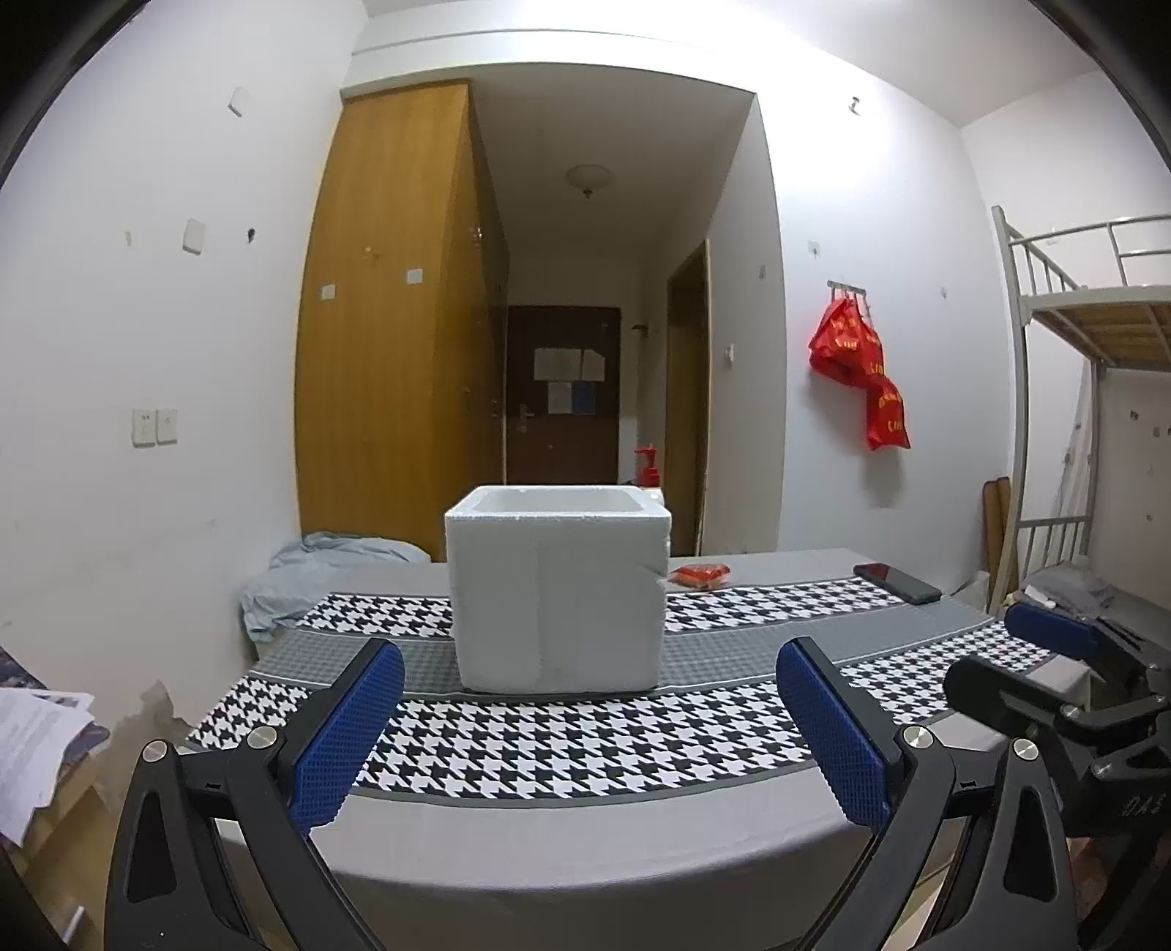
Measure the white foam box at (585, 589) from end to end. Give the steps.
Real span: about 17.1 cm
Opposite edges: (451, 589), (663, 589)
Apparent span = 663 - 451 = 212 px
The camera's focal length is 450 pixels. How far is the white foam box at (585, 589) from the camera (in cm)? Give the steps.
Distance from the camera = focal length * real span / apparent span = 450 * 17.1 / 212 = 36.3 cm
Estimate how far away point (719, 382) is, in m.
2.156
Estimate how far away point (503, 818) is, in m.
0.229
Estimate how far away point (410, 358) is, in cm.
146.1
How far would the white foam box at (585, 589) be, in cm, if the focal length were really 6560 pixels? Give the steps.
Distance from the camera = focal length * real span / apparent span = 6560 * 17.1 / 212 = 529.1 cm
